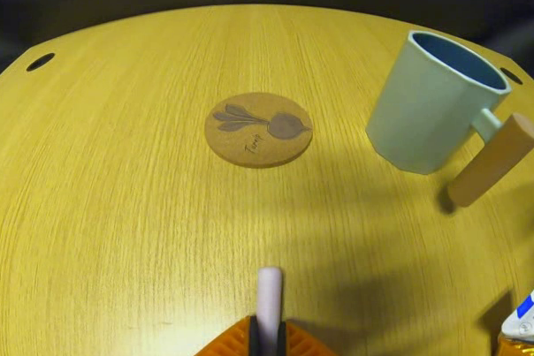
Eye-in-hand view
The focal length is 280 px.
[request] Using the usual image convention with the origin at the top-left corner, which has a smaller row index: the cup seen at column 443, row 91 or the wooden handle seen at column 502, row 155?
[reply] the cup
[request] Suppose the photo fades out column by column, beginning on the right. Is the wooden handle seen at column 502, row 155 gone before the middle of the picture?
[reply] yes
[request] To bring the cup seen at column 443, row 91 to the middle of the view, should the image content be dragged right or left?
[reply] left
